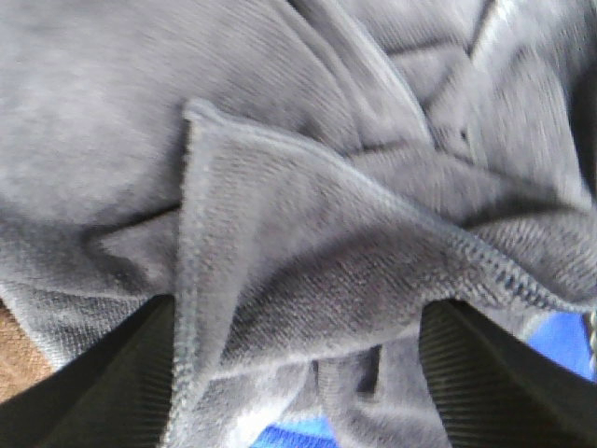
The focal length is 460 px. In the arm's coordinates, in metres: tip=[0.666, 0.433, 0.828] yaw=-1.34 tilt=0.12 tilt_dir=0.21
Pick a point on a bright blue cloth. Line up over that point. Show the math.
Bright blue cloth: pixel (561, 338)
Where the gripper would land: (295, 307)
Offset right in the picture ≈ 0.096 m
Offset up in the picture ≈ -0.025 m
Picture right, in the arm's axes = (cos(yaw), sin(yaw)) = (cos(-1.34), sin(-1.34)) = (0.229, -0.973)
Picture up, in the arm's axes = (-sin(yaw), cos(yaw)) = (0.973, 0.229)
Move = offset right × picture right + offset up × picture up = 0.096 × (0.229, -0.973) + (-0.025) × (0.973, 0.229) = (-0.002, -0.099) m
Goal = tip + move = (0.666, 0.433) + (-0.002, -0.099) = (0.664, 0.334) m
Length of the move = √((-0.002)² + (-0.099)²) = 0.099 m
Lined up to begin with (within 0.02 m)? 0.099 ≥ 0.02, so no
